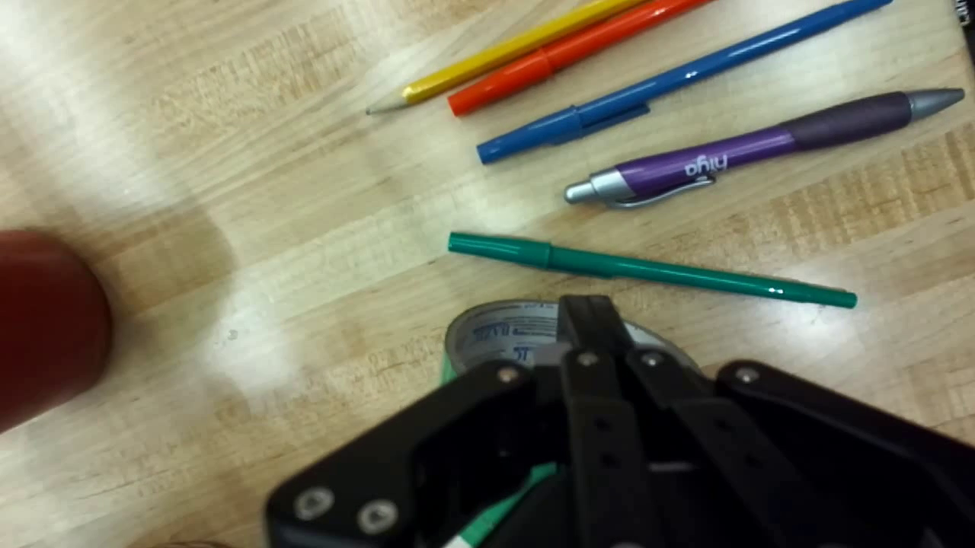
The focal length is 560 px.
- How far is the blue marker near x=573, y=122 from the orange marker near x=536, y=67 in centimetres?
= 2.4
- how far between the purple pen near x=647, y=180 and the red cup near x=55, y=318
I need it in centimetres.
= 22.9
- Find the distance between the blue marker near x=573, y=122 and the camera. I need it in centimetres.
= 20.5
